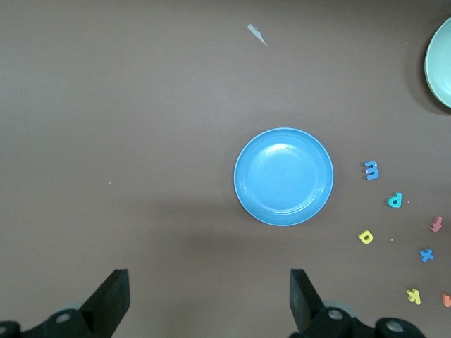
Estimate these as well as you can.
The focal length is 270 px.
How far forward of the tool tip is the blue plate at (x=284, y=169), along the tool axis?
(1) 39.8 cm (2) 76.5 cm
1
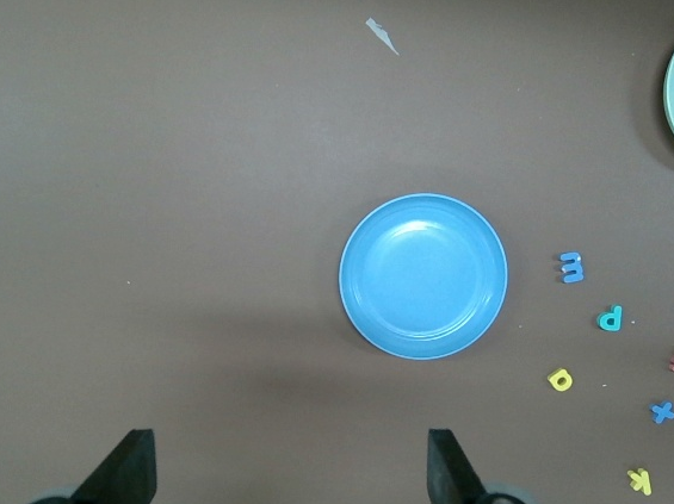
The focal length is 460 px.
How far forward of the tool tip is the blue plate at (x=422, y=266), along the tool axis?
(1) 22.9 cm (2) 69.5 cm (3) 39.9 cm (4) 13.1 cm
3
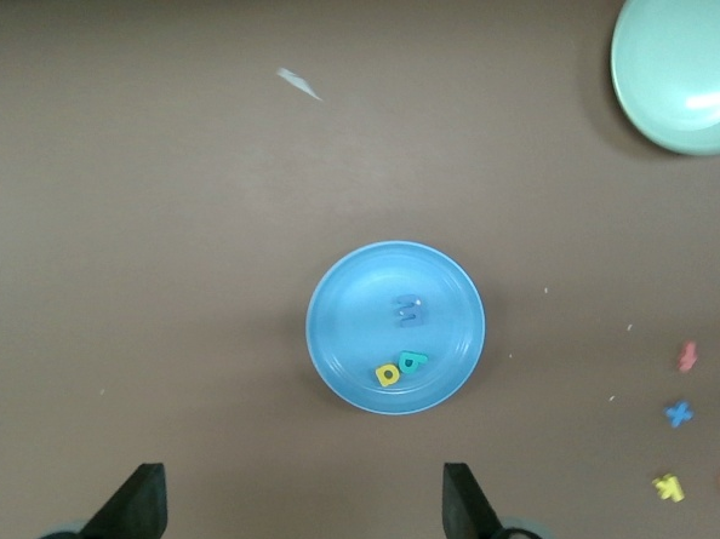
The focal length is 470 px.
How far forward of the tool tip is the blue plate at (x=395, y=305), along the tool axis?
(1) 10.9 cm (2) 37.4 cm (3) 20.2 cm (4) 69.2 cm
2
